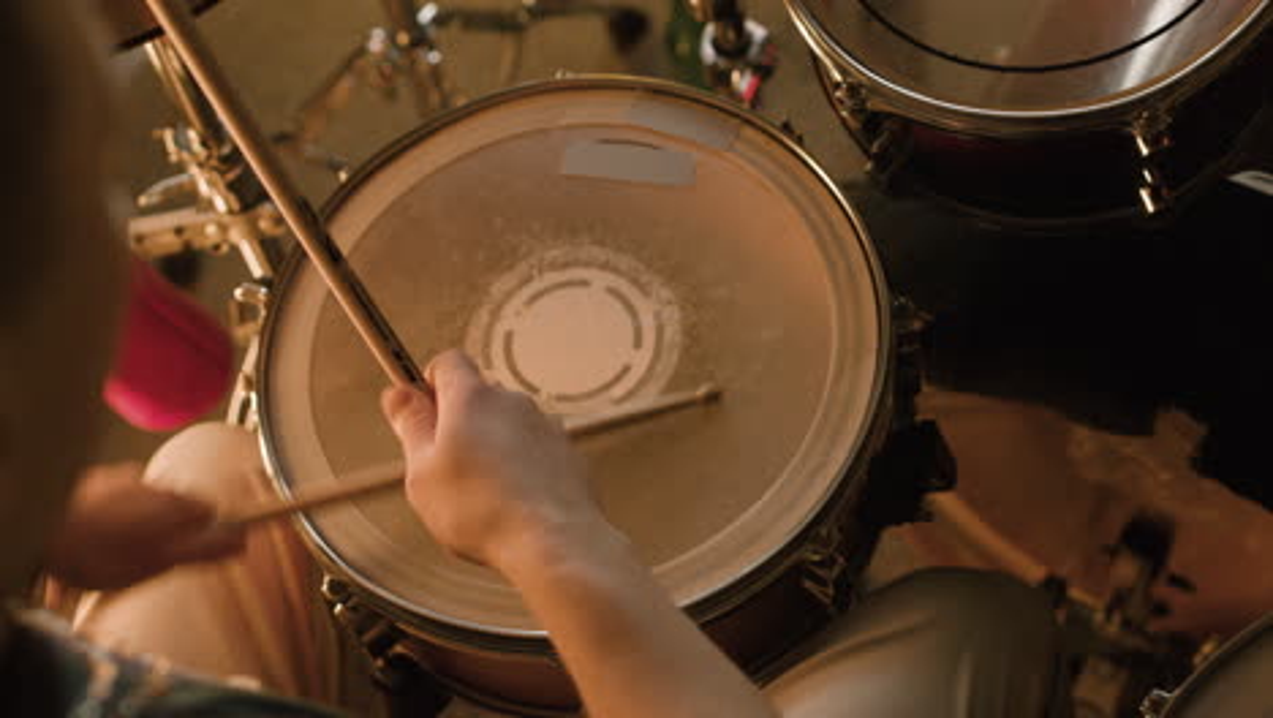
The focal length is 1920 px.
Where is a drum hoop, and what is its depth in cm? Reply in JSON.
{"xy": [746, 575], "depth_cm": 105.0}
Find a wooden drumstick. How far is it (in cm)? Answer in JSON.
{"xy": [395, 466], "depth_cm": 104.8}
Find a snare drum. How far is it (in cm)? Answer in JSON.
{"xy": [586, 330], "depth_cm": 115.4}
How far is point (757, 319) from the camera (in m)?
1.13
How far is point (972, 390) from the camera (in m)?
1.42
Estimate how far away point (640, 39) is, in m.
1.70
